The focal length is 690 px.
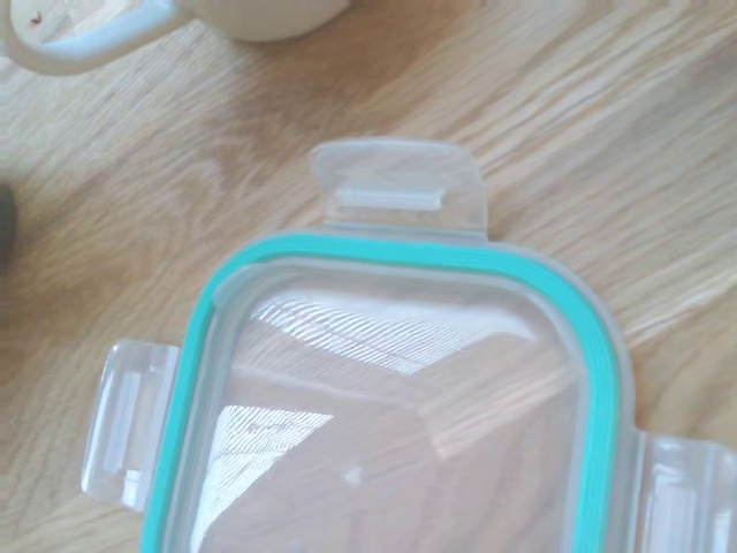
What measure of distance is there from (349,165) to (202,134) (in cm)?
6.0

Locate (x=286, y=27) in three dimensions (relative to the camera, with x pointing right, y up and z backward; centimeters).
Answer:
(-2.9, 7.9, -21.7)

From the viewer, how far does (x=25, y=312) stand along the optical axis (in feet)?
0.831

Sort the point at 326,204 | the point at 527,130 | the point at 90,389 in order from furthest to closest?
the point at 90,389 → the point at 326,204 → the point at 527,130

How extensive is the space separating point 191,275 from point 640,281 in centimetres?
13.7

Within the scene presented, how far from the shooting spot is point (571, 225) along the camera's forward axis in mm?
178

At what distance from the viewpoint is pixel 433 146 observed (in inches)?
7.85

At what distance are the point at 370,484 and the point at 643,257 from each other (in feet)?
0.300

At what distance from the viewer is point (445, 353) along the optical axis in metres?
0.185

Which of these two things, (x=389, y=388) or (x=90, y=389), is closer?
(x=389, y=388)

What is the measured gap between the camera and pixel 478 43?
20.1cm

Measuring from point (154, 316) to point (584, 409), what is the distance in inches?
5.47

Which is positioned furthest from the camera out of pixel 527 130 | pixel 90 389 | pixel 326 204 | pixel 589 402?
pixel 90 389

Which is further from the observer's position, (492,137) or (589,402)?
(492,137)

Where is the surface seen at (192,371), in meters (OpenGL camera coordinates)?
(-0.056, -0.028, -0.210)

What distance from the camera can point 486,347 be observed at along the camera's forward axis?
18.0 centimetres

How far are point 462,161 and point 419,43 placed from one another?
4.2 cm

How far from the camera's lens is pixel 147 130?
24.7cm

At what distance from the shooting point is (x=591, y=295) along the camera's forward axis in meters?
0.173

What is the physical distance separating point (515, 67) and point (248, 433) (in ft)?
0.427

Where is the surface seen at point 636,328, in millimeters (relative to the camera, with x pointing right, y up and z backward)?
(62, -12, -167)

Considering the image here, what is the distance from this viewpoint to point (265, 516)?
19.6cm

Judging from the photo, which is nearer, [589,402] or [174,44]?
[589,402]
